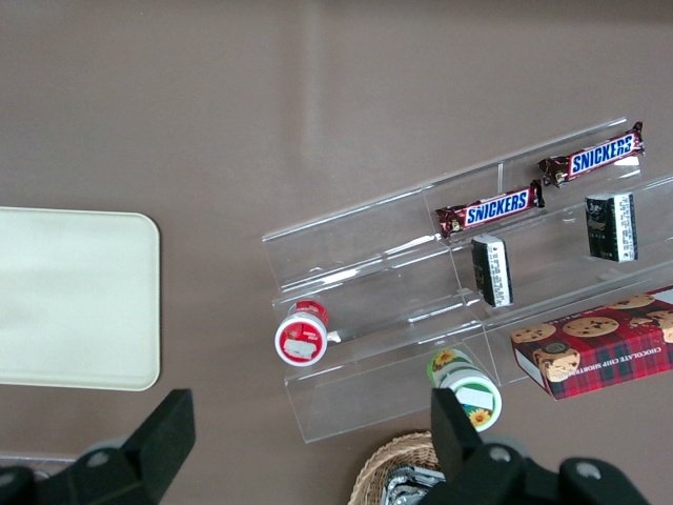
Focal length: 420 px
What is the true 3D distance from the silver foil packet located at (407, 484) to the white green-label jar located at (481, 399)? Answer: ~302 millimeters
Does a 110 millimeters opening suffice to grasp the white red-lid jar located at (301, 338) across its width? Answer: yes
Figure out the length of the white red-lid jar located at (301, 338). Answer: ~73 millimeters
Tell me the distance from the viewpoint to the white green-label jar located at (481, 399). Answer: ~337 millimeters
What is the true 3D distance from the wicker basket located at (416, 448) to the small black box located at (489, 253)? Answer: ~315 millimeters
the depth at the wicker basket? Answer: ~582 millimeters
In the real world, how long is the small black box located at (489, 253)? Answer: ~78 millimeters
